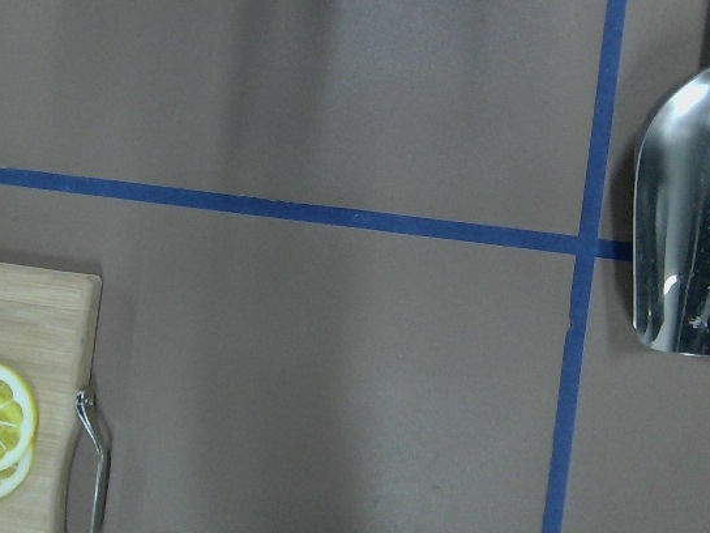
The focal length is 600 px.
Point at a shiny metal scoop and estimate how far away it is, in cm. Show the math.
Location: (681, 190)
Endpoints: (681, 88), (681, 352)
Span in the image = 352 - 88 = 264 px
True span ~ 12.8 cm
Depth = focal length * true span / span in the image = 600 * 12.8 / 264 = 29.1 cm
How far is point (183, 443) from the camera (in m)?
0.332
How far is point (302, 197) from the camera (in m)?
0.329
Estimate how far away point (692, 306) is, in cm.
29.2
